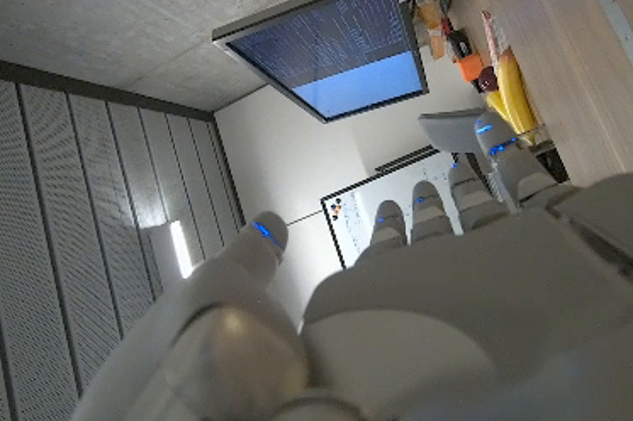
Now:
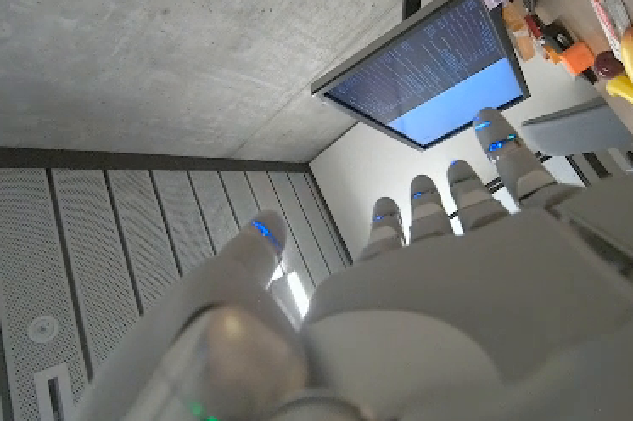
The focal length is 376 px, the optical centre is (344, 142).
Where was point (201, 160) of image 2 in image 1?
[86, 85]
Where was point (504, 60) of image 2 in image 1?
[409, 53]
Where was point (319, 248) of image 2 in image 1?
[211, 201]
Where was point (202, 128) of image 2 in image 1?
[92, 49]
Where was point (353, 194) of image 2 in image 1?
[256, 152]
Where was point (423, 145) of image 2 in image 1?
[326, 117]
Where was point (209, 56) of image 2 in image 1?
out of view
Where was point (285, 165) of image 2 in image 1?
[187, 110]
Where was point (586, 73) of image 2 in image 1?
[475, 82]
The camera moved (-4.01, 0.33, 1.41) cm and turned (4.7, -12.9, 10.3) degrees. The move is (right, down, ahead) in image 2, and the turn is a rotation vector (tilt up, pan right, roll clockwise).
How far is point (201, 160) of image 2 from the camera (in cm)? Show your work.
Same point in image 1: (86, 85)
Lens distortion: small
Without the rotation = (86, 85) rotated by (-4.7, 12.9, -10.3) degrees = (193, 155)
Disparity in x = 193 - 201 = -8 px, too small to triangulate
Depth: about 193.8 cm
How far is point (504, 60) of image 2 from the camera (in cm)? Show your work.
Same point in image 1: (409, 53)
Lens distortion: small, but non-square pixels can throw off triangulation
Depth: about 85.9 cm
